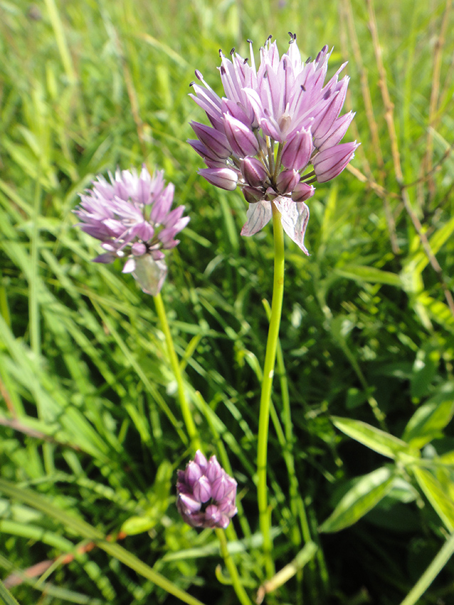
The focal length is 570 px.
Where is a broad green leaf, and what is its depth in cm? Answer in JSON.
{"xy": [371, 436], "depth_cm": 16.4}
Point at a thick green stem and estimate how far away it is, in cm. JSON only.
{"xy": [268, 388], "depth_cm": 13.3}
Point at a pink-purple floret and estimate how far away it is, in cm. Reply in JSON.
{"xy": [273, 129], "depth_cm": 11.8}
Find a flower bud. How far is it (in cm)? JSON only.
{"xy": [333, 161], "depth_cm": 12.2}
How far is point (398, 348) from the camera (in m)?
0.218
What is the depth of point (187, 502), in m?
0.138
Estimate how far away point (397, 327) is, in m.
0.217
